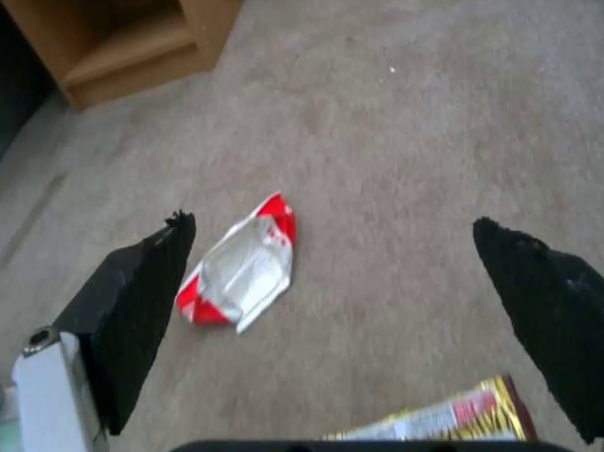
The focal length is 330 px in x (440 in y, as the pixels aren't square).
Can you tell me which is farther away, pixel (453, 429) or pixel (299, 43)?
pixel (299, 43)
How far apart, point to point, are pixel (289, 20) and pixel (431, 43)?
approx. 13.9 inches
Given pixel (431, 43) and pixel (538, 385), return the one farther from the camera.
pixel (431, 43)
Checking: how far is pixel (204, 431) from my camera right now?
approx. 12.2 inches
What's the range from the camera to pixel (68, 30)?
approx. 32.4 inches
